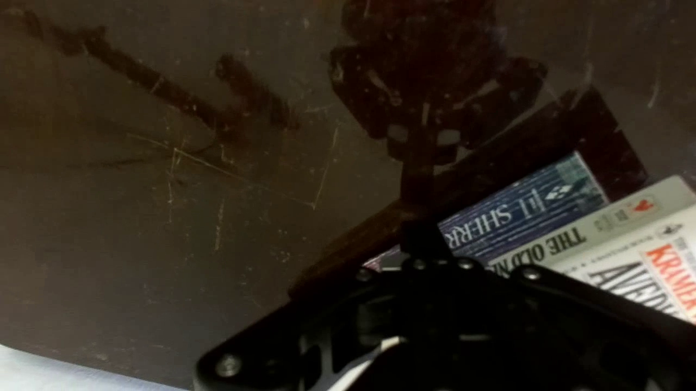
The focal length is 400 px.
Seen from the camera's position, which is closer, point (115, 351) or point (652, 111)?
point (652, 111)

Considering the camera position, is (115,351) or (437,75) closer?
(437,75)

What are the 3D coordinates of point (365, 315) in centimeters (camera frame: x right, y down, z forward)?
(0.4, 3.5, 12.0)

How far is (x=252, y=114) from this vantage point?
159 millimetres

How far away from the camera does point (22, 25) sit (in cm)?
14.5

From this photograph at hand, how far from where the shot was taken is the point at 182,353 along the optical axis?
0.294 m

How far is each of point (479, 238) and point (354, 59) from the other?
0.091 m

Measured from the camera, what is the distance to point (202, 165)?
17.8cm

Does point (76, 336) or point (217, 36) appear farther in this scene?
point (76, 336)

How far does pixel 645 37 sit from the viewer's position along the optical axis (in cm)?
12.7

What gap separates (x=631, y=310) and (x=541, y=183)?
0.067 m

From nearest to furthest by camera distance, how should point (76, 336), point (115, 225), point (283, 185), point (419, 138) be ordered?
1. point (419, 138)
2. point (283, 185)
3. point (115, 225)
4. point (76, 336)

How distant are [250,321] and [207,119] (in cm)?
14.7

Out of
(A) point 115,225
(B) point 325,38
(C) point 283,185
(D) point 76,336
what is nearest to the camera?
(B) point 325,38

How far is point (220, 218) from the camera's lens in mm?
199

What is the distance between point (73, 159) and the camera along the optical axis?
0.183 metres

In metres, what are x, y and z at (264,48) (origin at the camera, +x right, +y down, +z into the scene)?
(-0.031, -0.053, 0.141)

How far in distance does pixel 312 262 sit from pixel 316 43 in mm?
115

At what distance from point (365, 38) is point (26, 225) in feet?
0.683

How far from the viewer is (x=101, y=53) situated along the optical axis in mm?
149

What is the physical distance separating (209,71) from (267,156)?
0.134 ft

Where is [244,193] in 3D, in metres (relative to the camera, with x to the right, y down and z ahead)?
(-0.049, -0.003, 0.186)

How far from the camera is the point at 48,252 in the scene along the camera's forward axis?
0.229 m
